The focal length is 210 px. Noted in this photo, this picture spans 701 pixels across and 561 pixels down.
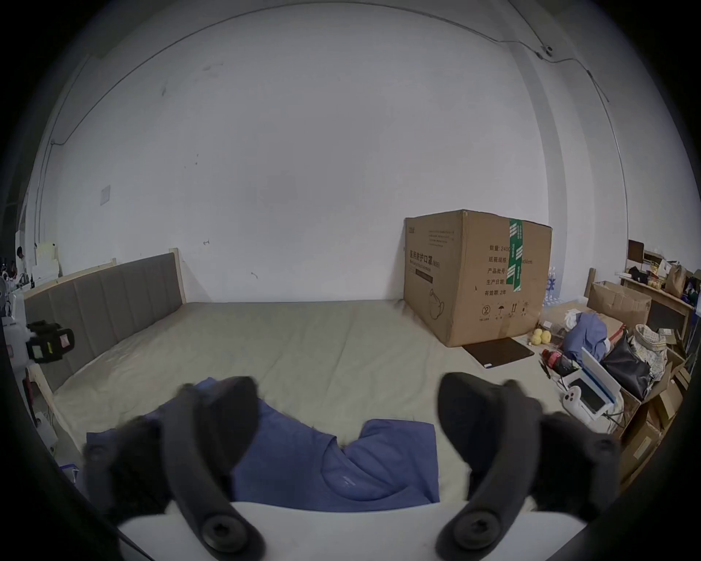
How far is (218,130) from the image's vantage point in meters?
0.95

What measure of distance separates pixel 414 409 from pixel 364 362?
239 millimetres

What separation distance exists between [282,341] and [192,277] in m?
0.95

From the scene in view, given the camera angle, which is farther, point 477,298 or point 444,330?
point 444,330

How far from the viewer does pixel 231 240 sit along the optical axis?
3.723 ft

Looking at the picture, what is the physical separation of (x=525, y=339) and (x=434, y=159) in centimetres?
112.0

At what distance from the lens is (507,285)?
2.151ft

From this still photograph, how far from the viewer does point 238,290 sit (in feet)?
3.96

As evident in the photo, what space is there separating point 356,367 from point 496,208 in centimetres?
140.4

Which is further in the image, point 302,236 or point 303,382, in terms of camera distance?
point 302,236

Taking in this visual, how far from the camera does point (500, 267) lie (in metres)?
0.64

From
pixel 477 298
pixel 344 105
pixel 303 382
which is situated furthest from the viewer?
pixel 344 105

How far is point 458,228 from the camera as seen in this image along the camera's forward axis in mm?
632

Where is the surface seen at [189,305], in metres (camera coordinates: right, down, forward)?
(-1.076, 0.161, 1.107)

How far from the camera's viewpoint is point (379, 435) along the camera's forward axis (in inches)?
13.38

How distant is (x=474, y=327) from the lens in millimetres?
691

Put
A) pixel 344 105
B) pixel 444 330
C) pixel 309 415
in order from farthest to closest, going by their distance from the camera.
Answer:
pixel 344 105 → pixel 444 330 → pixel 309 415

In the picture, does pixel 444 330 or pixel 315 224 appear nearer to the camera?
pixel 444 330

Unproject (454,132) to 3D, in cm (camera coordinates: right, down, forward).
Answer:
(68.6, -98.1, 102.9)

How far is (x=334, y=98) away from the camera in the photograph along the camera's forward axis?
954 mm

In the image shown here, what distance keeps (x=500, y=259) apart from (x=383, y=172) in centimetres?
80.8

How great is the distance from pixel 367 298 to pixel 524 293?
2.853ft

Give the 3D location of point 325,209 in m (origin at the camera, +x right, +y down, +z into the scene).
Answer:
(-0.143, -0.406, 1.137)
